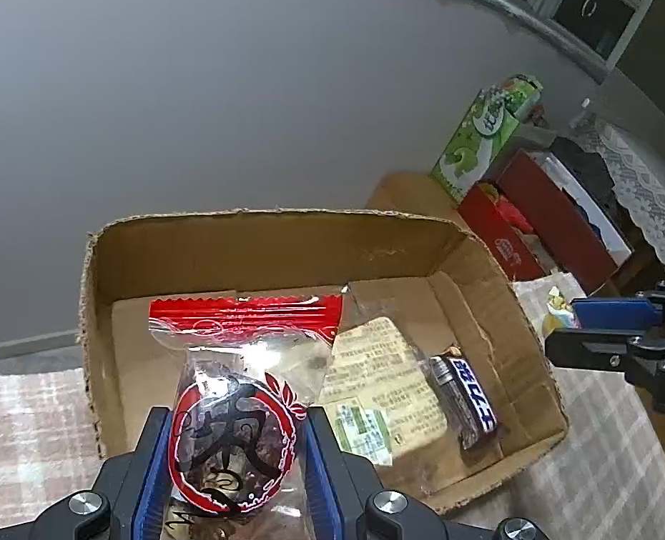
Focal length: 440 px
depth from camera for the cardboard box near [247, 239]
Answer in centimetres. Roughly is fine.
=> 25 centimetres
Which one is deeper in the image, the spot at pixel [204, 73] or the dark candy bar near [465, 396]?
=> the spot at pixel [204, 73]
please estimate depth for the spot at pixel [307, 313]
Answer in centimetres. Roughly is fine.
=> 14 centimetres
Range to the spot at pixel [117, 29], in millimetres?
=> 423 millimetres
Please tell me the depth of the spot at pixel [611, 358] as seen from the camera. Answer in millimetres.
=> 167 millimetres
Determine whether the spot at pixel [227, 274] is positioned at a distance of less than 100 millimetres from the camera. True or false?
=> false
